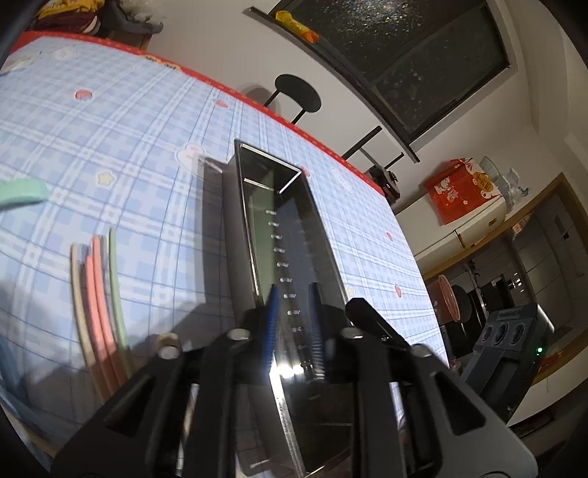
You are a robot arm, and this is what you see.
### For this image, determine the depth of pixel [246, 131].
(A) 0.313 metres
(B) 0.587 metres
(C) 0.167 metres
(A) 0.313 metres

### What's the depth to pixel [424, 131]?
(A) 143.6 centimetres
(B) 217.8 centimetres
(A) 143.6 centimetres

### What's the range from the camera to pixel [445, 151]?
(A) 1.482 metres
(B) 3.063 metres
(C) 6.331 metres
(A) 1.482 metres

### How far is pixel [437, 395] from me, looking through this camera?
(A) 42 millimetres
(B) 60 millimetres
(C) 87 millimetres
(A) 42 millimetres

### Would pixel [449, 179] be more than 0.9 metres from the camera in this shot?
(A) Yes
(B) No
(A) Yes

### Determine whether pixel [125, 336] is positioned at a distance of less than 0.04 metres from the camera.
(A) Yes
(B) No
(B) No

